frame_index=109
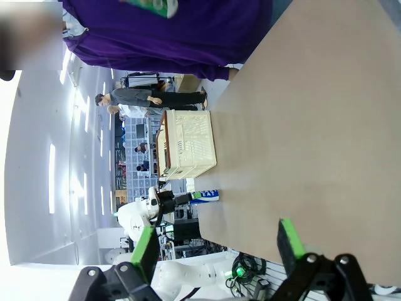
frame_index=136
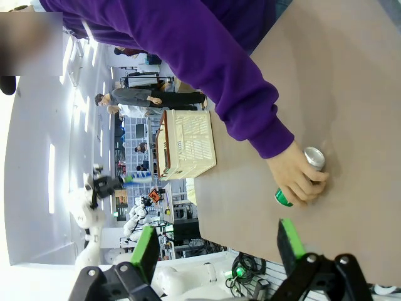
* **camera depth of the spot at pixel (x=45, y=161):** 277 cm
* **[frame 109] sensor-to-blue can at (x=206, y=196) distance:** 87 cm
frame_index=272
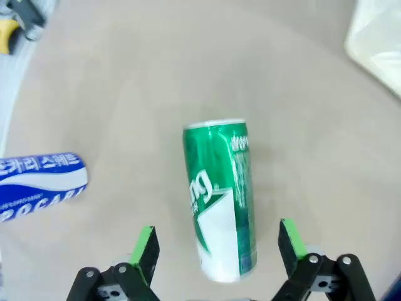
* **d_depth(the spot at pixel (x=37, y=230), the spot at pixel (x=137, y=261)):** 18 cm
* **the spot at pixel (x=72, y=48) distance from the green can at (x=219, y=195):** 24 cm
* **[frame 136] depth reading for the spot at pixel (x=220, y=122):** 86 cm
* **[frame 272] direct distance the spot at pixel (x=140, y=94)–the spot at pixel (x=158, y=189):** 10 cm
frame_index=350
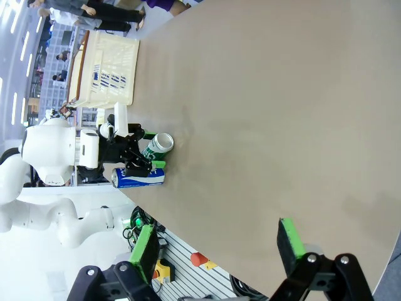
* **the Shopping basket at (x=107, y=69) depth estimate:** 67 cm
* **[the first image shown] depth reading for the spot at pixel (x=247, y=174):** 67 cm
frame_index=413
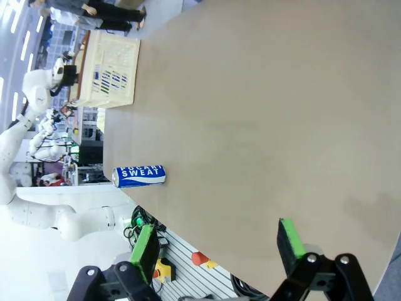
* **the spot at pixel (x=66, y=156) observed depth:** 244 cm
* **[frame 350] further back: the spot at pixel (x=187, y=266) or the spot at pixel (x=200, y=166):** the spot at pixel (x=187, y=266)
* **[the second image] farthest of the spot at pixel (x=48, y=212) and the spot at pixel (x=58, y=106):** the spot at pixel (x=58, y=106)
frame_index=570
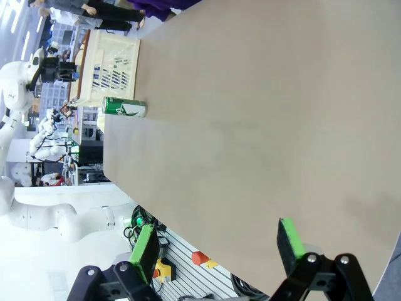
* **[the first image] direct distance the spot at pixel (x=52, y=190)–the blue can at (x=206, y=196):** 282 cm
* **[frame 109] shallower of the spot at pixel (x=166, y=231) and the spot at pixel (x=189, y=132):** the spot at pixel (x=189, y=132)
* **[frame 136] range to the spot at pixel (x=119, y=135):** 482 cm
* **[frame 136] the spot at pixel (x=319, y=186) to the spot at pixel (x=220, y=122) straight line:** 55 cm
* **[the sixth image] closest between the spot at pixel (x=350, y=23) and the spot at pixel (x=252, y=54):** the spot at pixel (x=350, y=23)
